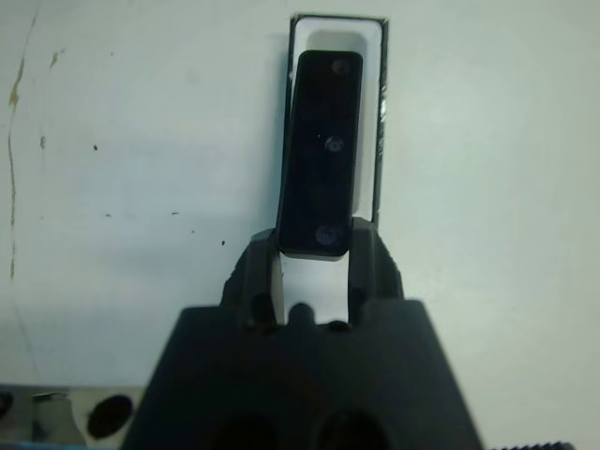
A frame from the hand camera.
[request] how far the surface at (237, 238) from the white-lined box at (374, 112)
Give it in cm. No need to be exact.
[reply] I'd say 10 centimetres.
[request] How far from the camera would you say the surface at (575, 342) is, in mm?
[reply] Looks like 167 millimetres.
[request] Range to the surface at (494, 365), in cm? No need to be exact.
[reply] Close to 17 centimetres.
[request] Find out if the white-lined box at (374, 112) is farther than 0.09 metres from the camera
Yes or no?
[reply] yes
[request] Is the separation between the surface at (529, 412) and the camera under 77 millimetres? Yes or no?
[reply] no
